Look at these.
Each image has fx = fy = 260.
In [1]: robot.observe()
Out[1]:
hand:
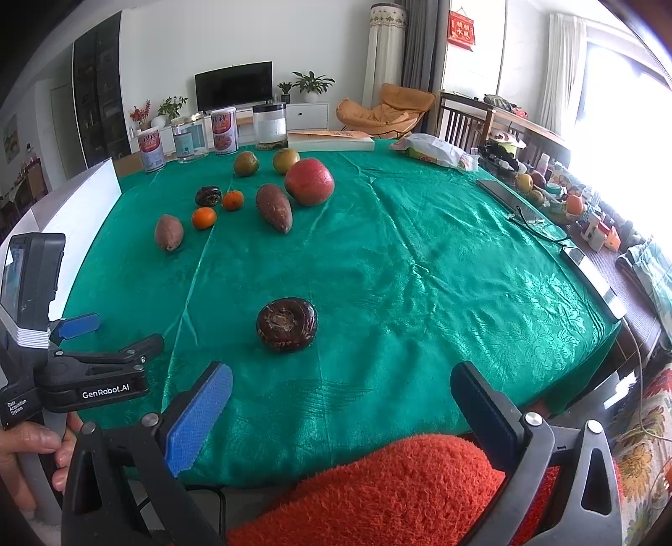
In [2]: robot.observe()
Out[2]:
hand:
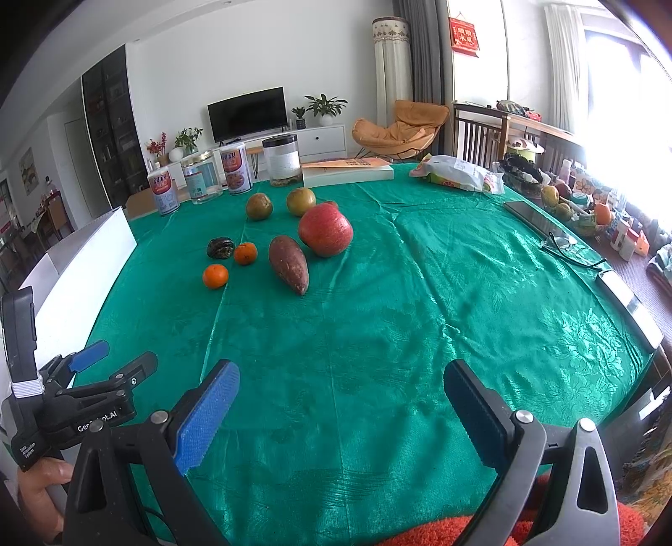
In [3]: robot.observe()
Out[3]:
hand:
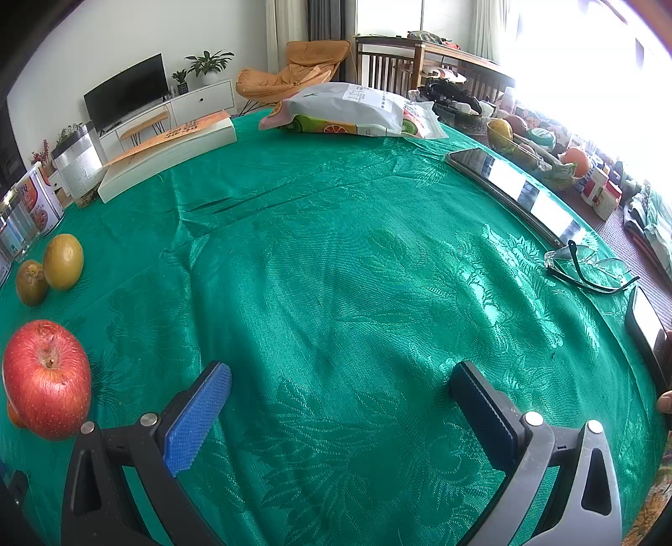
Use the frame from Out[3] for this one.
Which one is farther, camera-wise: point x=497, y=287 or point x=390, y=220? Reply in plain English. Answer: Given point x=497, y=287 and point x=390, y=220, the farther one from the lens is point x=390, y=220.
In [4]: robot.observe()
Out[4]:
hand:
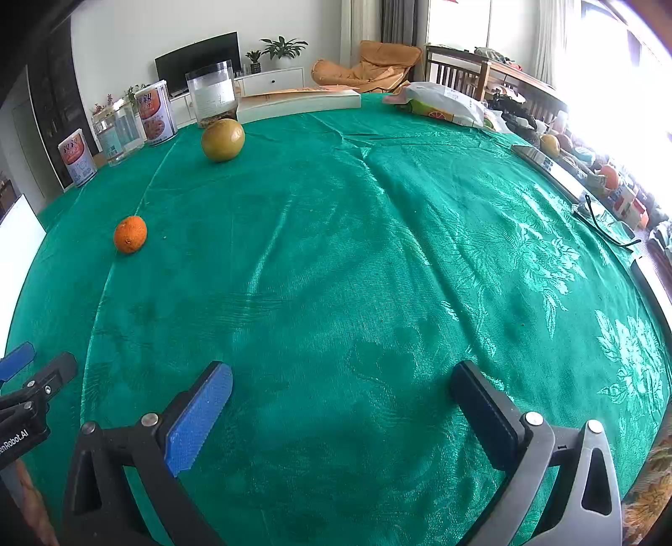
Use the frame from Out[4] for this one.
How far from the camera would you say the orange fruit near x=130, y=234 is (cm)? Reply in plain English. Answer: From the lens, the orange fruit near x=130, y=234 is about 15 centimeters away.
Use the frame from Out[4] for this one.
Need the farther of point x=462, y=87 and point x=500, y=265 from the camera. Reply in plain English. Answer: Comparing point x=462, y=87 with point x=500, y=265, the object at greater depth is point x=462, y=87.
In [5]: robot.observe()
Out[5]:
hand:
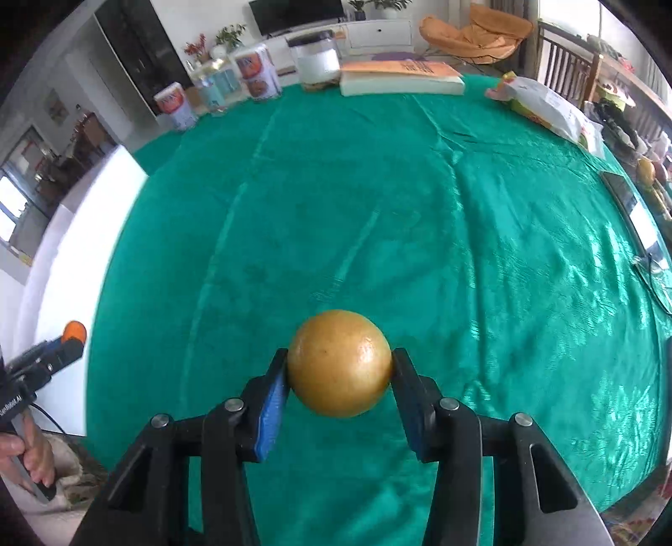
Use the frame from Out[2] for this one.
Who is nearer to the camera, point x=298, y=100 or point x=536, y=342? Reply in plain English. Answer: Between point x=298, y=100 and point x=536, y=342, the one closer to the camera is point x=536, y=342.
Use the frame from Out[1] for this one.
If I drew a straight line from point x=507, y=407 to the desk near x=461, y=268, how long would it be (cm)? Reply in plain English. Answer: In the real scene, point x=507, y=407 and the desk near x=461, y=268 are separated by 22 centimeters, point to point.
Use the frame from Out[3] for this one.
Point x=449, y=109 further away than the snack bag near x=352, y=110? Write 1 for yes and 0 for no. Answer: 1
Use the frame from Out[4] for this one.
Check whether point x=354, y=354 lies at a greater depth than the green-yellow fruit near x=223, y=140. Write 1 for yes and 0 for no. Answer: 0
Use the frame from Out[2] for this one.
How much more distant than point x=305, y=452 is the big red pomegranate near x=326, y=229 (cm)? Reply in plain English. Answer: The depth gap between point x=305, y=452 and the farther big red pomegranate near x=326, y=229 is 14 centimeters.
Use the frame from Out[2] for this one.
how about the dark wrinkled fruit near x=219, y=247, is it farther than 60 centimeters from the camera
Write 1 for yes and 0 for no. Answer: 0
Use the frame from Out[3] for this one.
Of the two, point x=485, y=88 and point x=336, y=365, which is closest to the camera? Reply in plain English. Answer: Of point x=485, y=88 and point x=336, y=365, the one in front from the camera's view is point x=336, y=365.
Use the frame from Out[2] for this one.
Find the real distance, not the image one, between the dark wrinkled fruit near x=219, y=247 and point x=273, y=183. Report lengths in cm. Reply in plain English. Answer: Going straight from the dark wrinkled fruit near x=219, y=247 to point x=273, y=183 covers 31 centimeters.
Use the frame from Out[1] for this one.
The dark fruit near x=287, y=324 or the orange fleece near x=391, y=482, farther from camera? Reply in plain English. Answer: Measured from the camera, the farther of the dark fruit near x=287, y=324 and the orange fleece near x=391, y=482 is the dark fruit.
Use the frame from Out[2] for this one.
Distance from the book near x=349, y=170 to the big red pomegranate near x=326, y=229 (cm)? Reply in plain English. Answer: The distance separating the big red pomegranate near x=326, y=229 and the book near x=349, y=170 is roughly 31 centimeters.
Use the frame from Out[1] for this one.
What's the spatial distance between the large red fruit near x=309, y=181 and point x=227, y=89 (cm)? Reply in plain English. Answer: Going straight from the large red fruit near x=309, y=181 to point x=227, y=89 covers 292 centimeters.
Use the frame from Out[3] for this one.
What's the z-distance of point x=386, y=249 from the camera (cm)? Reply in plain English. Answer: Measured from the camera, point x=386, y=249 is 16 centimeters away.
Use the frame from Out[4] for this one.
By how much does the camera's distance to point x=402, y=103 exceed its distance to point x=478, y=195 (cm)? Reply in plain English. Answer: The front-to-back separation from point x=478, y=195 back to point x=402, y=103 is 14 centimeters.
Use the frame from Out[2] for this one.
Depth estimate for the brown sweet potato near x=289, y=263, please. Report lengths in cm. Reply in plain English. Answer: Along the camera's viewing axis, the brown sweet potato near x=289, y=263 is 28 centimeters out.
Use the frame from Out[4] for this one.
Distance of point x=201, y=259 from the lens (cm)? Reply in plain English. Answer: Point x=201, y=259 lies at roughly 16 centimeters from the camera.
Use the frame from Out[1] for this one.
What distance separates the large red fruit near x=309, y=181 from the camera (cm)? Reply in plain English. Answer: From where the picture was taken, the large red fruit near x=309, y=181 is about 31 centimeters away.
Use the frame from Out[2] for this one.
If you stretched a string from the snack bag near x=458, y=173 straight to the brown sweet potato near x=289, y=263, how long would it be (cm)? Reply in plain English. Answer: From the snack bag near x=458, y=173 to the brown sweet potato near x=289, y=263 it is 43 centimeters.
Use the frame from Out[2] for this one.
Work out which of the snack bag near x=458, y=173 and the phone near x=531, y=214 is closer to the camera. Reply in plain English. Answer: Between the snack bag near x=458, y=173 and the phone near x=531, y=214, the lens is nearest to the phone.
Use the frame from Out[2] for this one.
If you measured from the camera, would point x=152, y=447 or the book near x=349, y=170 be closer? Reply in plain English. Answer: In the comparison between point x=152, y=447 and the book near x=349, y=170, the closer to the camera is point x=152, y=447.
